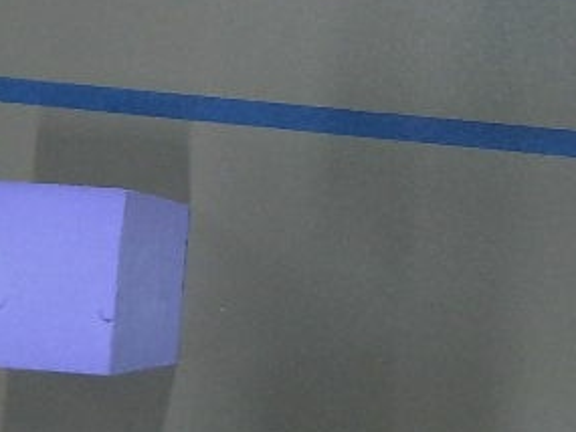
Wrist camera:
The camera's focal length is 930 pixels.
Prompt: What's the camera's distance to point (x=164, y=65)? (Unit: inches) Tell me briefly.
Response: 15.0 inches, roughly.

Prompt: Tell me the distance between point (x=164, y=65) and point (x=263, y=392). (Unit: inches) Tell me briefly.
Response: Best guess: 5.3 inches.

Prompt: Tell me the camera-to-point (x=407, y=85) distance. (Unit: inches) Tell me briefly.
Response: The depth is 14.1 inches.

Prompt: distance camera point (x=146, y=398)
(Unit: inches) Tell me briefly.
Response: Close to 14.6 inches.

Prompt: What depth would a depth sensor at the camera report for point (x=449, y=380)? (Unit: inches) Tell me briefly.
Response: Roughly 13.6 inches from the viewpoint.

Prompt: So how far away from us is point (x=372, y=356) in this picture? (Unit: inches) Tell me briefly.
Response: The depth is 13.9 inches.

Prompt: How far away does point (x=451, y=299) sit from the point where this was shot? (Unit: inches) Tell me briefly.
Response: Depth: 13.7 inches.

